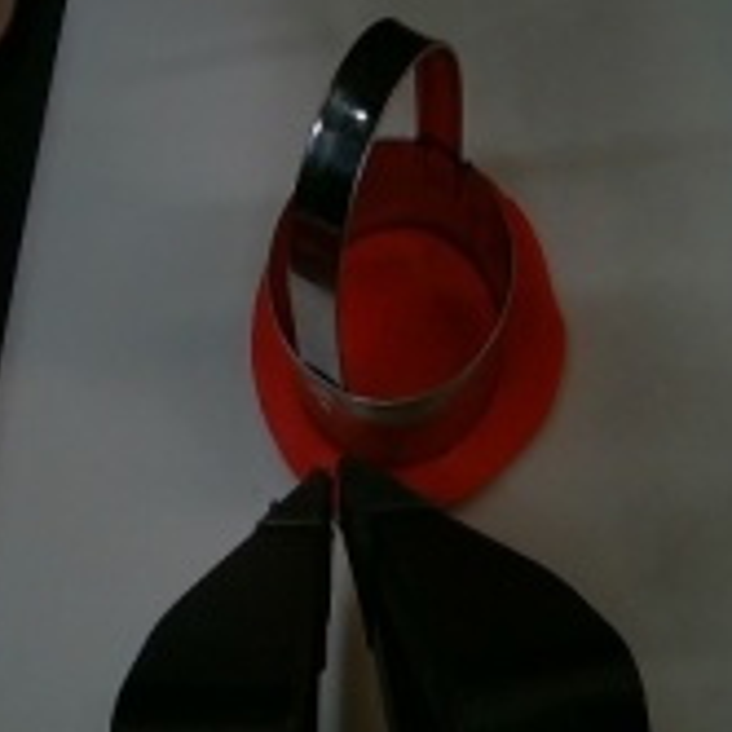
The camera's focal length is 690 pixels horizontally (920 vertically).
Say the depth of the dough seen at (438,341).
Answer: 0.148 metres.
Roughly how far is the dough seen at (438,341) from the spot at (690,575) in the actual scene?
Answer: 0.065 metres.
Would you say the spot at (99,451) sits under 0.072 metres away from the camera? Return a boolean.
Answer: False
